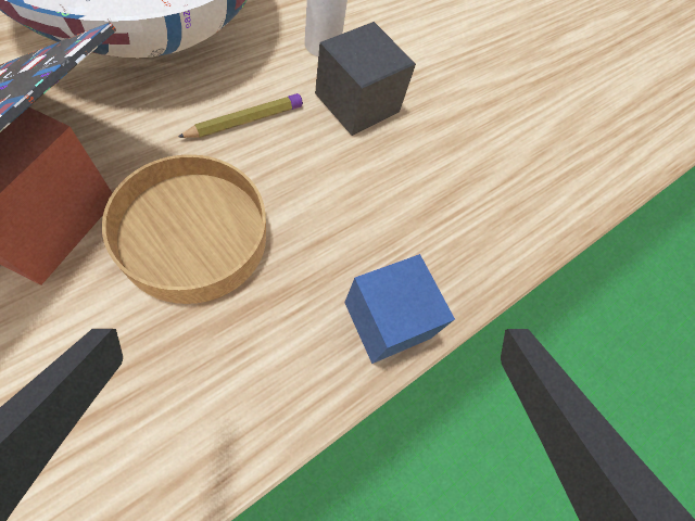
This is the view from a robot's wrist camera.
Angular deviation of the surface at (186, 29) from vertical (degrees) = 19 degrees
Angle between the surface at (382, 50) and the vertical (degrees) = 90 degrees
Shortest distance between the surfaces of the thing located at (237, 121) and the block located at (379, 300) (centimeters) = 15.7 cm
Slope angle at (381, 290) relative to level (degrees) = 0 degrees
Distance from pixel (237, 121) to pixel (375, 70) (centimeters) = 10.7 cm
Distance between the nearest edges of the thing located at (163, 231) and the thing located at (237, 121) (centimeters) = 3.2 cm
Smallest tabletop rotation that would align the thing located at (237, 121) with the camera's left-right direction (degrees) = 29 degrees
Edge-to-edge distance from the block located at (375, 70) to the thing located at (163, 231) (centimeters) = 9.6 cm
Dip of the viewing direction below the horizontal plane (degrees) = 64 degrees
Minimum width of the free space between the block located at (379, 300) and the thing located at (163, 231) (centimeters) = 6.1 cm
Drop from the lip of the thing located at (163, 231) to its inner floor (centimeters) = 1.9 cm
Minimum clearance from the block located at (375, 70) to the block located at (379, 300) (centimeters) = 12.5 cm
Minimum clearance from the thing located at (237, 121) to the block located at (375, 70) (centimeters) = 1.6 cm
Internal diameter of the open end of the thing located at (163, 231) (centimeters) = 9.0 cm
